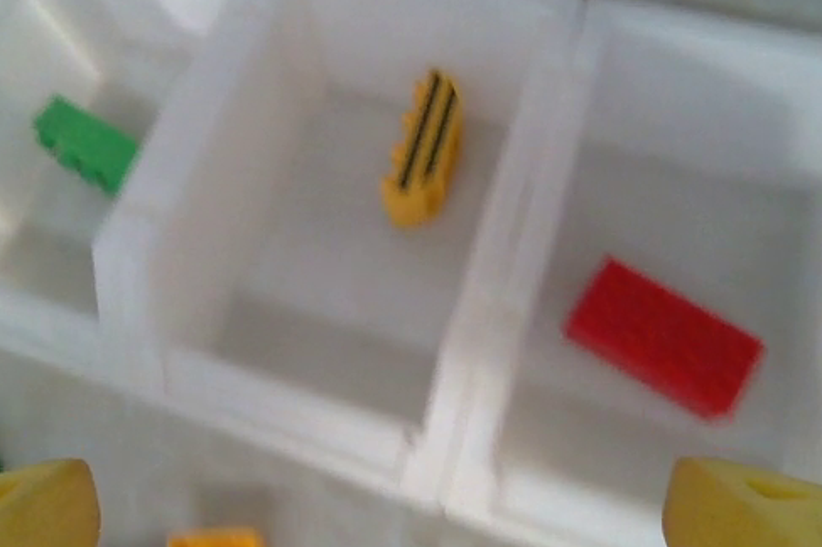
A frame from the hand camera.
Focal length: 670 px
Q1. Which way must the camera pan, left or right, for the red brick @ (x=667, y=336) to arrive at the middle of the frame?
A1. Right.

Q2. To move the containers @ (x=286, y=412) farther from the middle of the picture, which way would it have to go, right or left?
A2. Left.

